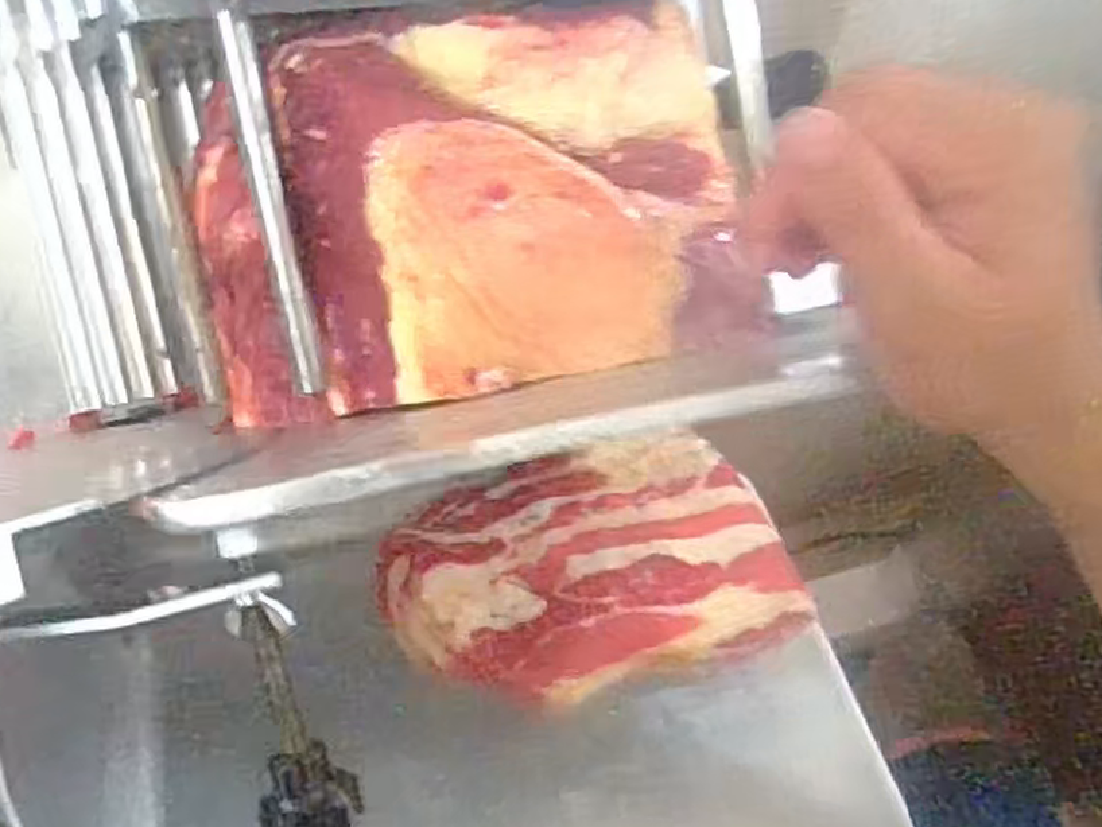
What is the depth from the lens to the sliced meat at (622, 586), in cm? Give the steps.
Opposite edges: (388, 628), (770, 516)
Actual span across the view ≈ 20.7 cm
Span in pixels = √((770 − 388)² + (628 − 516)²) = 398 px
Focal length ≈ 980 px
Distance = focal length × actual span / span in pixels = 980 × 20.7 / 398 = 51.0 cm
